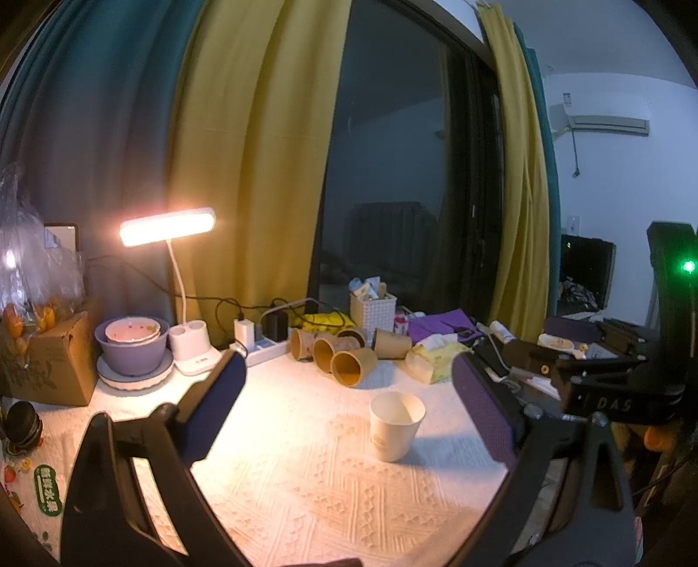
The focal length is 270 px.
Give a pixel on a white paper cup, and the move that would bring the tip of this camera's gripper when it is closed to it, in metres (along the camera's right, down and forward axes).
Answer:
(396, 425), offset (0.057, 0.130, 0.143)

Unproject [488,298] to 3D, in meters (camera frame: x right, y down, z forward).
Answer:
(0.680, 0.074, 1.161)

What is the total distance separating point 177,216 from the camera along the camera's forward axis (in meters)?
0.324

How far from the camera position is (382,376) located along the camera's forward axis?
20.97 inches

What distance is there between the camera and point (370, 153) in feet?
2.938

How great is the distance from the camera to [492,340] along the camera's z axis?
1.825 feet

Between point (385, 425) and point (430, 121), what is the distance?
1.321 meters

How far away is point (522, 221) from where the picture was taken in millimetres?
1018

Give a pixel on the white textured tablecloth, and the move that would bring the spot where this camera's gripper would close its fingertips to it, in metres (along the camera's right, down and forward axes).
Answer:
[306, 493], offset (-0.048, 0.212, 0.109)

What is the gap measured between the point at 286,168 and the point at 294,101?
160 millimetres

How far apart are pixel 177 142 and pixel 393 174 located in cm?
81.5

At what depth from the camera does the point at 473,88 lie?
3.230 ft

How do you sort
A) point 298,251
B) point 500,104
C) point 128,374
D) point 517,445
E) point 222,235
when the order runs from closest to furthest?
point 517,445, point 128,374, point 222,235, point 298,251, point 500,104

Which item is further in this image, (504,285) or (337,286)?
(504,285)

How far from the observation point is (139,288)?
0.447m

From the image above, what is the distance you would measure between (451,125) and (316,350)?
4.248ft

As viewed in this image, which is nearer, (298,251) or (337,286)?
(298,251)

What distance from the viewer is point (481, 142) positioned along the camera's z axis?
1056mm

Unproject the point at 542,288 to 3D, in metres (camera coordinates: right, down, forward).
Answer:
(0.913, 0.025, 1.011)
